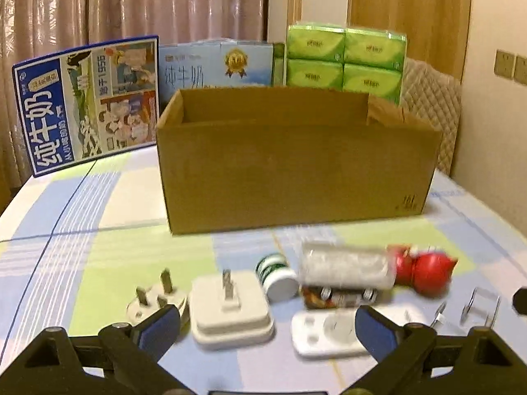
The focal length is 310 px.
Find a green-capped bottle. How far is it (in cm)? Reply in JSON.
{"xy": [276, 274], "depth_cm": 25.6}
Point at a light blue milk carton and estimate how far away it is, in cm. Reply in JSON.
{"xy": [214, 66], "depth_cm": 52.9}
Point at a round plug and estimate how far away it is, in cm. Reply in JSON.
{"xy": [155, 298], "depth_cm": 23.7}
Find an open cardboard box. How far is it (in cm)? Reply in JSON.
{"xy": [296, 158], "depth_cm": 30.8}
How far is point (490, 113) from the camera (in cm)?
75.6
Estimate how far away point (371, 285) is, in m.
0.249
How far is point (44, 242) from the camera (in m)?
0.318
